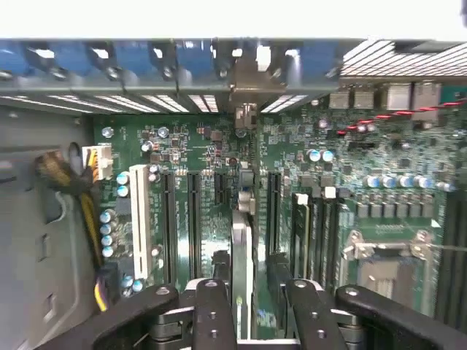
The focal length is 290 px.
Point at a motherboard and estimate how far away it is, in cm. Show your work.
Position in the image: (339, 189)
Opposite edges: (101, 233), (445, 204)
Span in the image = √((445 - 101)² + (233 - 204)²) = 345 px
Real span ≈ 27.3 cm
Distance = focal length × real span / span in the image = 290 × 27.3 / 345 = 22.9 cm
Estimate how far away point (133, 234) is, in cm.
22.5
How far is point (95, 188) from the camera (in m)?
0.214
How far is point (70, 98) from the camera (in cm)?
13.1
